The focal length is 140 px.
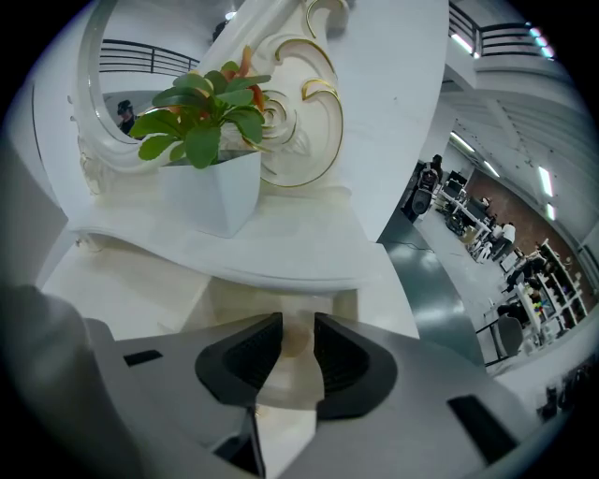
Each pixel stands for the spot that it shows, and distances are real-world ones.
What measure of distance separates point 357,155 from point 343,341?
19.7cm

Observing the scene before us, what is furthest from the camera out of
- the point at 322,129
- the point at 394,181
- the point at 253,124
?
the point at 394,181

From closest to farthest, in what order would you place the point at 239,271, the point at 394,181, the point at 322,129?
1. the point at 239,271
2. the point at 322,129
3. the point at 394,181

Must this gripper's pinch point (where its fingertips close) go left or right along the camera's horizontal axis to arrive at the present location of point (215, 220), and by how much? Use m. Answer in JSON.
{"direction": "left", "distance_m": 0.062}

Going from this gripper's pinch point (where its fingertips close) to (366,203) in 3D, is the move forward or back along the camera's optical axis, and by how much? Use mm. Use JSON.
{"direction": "forward", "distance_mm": 106}

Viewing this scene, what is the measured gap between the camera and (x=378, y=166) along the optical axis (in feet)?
0.56

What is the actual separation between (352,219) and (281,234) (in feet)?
0.30

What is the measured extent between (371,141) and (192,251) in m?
0.23

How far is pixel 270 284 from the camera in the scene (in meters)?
0.10

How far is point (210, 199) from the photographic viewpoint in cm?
8.9

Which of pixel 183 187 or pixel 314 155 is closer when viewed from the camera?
pixel 183 187

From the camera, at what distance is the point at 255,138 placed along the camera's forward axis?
74 mm

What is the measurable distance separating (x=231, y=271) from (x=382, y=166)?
225 millimetres

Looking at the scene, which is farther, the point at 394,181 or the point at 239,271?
the point at 394,181

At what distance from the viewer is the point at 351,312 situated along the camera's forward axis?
12.3cm

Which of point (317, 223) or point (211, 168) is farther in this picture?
point (317, 223)

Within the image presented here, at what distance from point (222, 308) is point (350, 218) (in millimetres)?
177

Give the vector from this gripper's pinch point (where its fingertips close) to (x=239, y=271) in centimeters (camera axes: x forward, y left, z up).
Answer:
(-0.8, 3.8, 3.0)

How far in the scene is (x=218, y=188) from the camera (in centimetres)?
8.1

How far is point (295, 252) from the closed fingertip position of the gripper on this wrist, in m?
0.04

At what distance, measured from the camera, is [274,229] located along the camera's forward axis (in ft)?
0.43

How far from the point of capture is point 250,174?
0.346 feet

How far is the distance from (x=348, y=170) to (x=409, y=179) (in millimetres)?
116

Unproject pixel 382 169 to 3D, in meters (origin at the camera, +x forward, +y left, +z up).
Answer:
(0.173, -0.120, 0.104)

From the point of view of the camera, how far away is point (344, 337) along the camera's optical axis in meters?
0.07

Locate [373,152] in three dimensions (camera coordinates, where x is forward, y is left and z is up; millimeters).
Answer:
(155, -99, 118)

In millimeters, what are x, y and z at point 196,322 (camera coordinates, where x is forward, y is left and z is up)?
(89, 85, -66)
